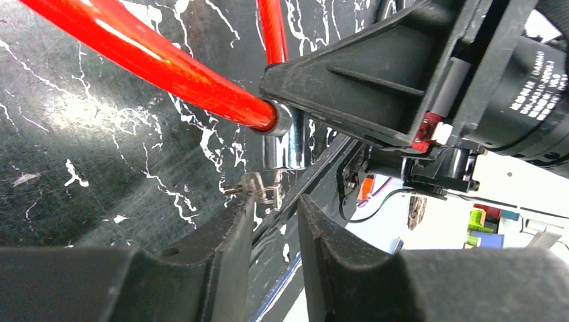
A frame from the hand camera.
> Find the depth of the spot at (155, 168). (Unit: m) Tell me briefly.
The spot at (155, 168) sits about 0.172 metres away.
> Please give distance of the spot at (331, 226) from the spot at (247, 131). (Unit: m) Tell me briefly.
Approximately 0.149 metres.
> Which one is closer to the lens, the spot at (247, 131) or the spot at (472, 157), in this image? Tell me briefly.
The spot at (247, 131) sits closer.
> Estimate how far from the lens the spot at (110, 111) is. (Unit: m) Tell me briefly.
I'd say 0.145 metres.
